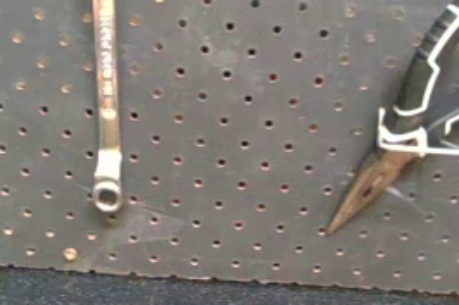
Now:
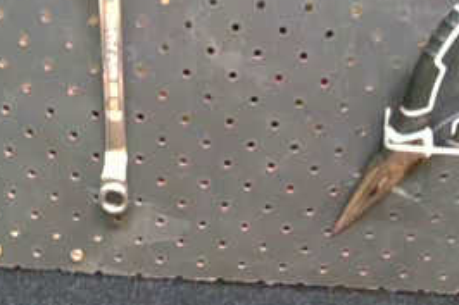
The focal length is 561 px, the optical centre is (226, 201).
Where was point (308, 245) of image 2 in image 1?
[302, 245]
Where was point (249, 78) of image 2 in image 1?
[243, 77]
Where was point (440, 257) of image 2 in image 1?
[434, 257]
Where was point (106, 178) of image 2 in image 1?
[99, 177]
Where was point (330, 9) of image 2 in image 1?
[325, 9]
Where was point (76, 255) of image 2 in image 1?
[70, 254]
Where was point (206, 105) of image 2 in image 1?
[200, 104]
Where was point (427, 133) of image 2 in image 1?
[420, 133]
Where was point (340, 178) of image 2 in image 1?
[334, 177]
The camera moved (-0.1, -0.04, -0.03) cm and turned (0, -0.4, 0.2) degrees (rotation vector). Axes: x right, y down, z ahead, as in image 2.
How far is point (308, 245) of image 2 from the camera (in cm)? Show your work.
In image 1: (302, 245)
Lens distortion: small
Without the rotation = (302, 245) rotated by (0, 0.4, -0.2) degrees = (306, 245)
Disparity in x = 306 - 308 = -2 px, too small to triangulate
Depth by eye ~ 35.0 cm
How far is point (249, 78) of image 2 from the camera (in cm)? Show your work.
In image 1: (243, 77)
Lens distortion: small
Without the rotation = (243, 77) rotated by (0, 0.4, -0.2) degrees = (246, 77)
Disparity in x = 246 - 249 = -3 px, too small to triangulate
Depth by eye ~ 31.4 cm
